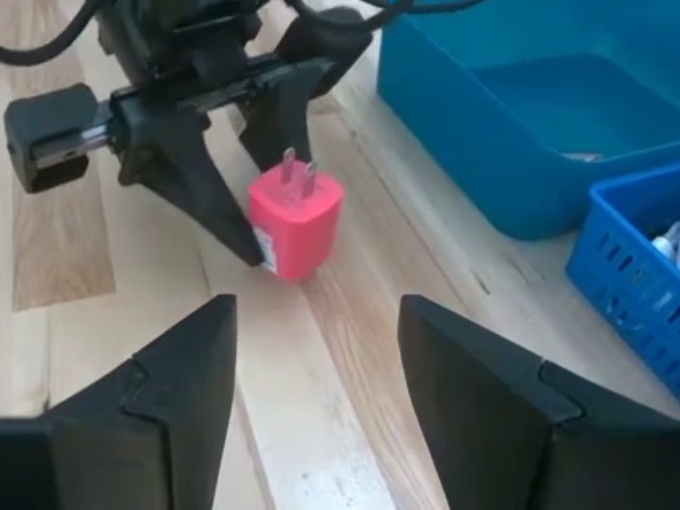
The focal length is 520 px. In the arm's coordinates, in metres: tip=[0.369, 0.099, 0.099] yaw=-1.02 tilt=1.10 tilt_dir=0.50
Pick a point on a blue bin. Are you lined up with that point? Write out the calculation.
Blue bin: pixel (577, 84)
Where the gripper would land, going straight down: (266, 487)
Offset right in the image ≈ 0.256 m
Offset up in the image ≈ 0.313 m
Image right, in the arm's axes = (cos(yaw), sin(yaw)) = (cos(-1.02), sin(-1.02)) = (0.523, -0.852)
Image up, in the arm's axes = (-sin(yaw), cos(yaw)) = (0.852, 0.523)
Move = offset right × image right + offset up × image up = 0.256 × (0.523, -0.852) + 0.313 × (0.852, 0.523) = (0.401, -0.054) m
New position = tip + move = (0.369, 0.099) + (0.401, -0.054) = (0.770, 0.045) m
Length of the move = √(0.401² + (-0.054)²) = 0.405 m
Lined up (within 0.02 m)? 0.405 ≥ 0.02, so no
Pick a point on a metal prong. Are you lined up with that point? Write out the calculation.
Metal prong: pixel (291, 153)
Where the gripper would land, going straight down: (266, 487)
Offset right in the image ≈ 0.003 m
Offset up in the image ≈ 0.111 m
Image right, in the arm's axes = (cos(yaw), sin(yaw)) = (cos(-1.02), sin(-1.02)) = (0.523, -0.852)
Image up, in the arm's axes = (-sin(yaw), cos(yaw)) = (0.852, 0.523)
Move = offset right × image right + offset up × image up = 0.003 × (0.523, -0.852) + 0.111 × (0.852, 0.523) = (0.096, 0.055) m
New position = tip + move = (0.369, 0.099) + (0.096, 0.055) = (0.465, 0.154) m
Length of the move = √(0.096² + 0.055²) = 0.111 m
Lined up (within 0.02 m)? 0.111 ≥ 0.02, so no
